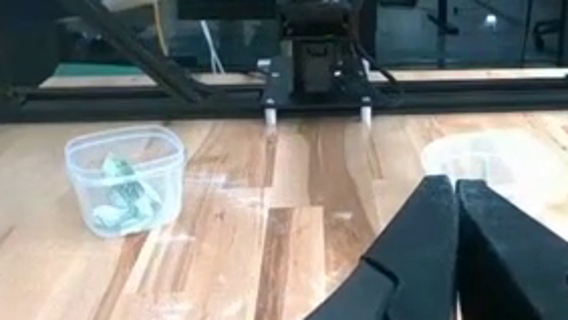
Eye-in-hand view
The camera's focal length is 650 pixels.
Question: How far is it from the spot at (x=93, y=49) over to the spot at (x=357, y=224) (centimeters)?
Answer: It's about 53.7 cm.

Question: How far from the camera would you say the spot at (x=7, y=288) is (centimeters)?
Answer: I'd estimate 46.9 cm.

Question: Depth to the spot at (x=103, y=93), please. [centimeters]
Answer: Depth: 80.5 cm.

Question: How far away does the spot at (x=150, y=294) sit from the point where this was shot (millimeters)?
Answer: It's roughly 452 mm from the lens.

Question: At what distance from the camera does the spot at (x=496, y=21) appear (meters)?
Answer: Depth: 3.205 m.

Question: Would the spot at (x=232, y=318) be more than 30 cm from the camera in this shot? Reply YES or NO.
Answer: YES.

